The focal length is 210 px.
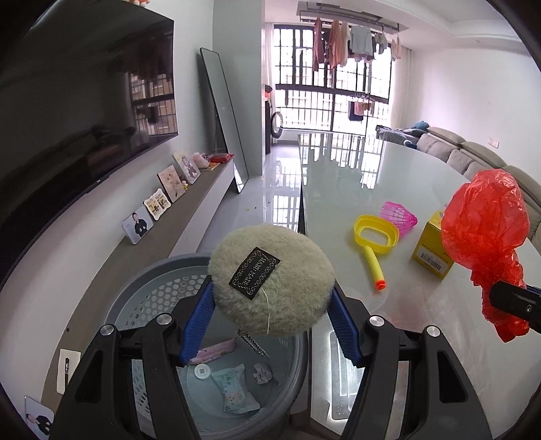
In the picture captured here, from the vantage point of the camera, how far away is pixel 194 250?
3.471 ft

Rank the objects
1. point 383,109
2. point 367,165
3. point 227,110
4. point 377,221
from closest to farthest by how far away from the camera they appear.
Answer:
1. point 377,221
2. point 367,165
3. point 227,110
4. point 383,109

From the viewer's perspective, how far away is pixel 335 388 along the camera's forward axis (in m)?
0.133

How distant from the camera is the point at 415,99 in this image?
264.2 centimetres

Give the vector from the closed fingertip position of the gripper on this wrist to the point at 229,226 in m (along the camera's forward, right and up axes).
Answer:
(1.469, -0.319, 0.035)

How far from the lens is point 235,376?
338mm

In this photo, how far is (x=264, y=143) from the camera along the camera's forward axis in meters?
2.447

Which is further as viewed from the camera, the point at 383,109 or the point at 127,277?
the point at 383,109

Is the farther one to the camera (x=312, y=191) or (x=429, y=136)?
(x=429, y=136)

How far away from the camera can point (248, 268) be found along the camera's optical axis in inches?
4.05

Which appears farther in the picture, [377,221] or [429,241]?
[377,221]

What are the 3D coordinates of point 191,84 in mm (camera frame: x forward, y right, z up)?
(1334, -654, 1176)

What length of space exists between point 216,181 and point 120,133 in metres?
0.795

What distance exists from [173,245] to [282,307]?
0.846 meters

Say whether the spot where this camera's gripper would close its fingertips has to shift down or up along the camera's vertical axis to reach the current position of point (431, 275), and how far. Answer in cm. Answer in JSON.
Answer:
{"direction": "down", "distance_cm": 3.5}

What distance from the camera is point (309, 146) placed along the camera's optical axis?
2.468ft

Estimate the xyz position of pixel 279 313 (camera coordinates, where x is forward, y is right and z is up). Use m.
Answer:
(0.090, 0.004, -0.040)

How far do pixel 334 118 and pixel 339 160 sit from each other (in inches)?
140.94

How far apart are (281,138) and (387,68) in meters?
2.739

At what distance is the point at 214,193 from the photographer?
1388mm

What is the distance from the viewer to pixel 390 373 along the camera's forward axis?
4.5cm

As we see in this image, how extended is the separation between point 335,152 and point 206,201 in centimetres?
83.8

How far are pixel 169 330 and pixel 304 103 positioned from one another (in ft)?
13.662

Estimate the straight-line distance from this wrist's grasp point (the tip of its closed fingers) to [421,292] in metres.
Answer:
0.216

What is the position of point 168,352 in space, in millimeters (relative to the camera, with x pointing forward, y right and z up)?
(57, -36, -44)

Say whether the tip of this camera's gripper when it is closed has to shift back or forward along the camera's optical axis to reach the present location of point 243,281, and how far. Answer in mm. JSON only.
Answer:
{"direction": "back", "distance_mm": 31}

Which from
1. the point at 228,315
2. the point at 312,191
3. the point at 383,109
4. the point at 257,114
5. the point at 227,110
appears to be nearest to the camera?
the point at 228,315
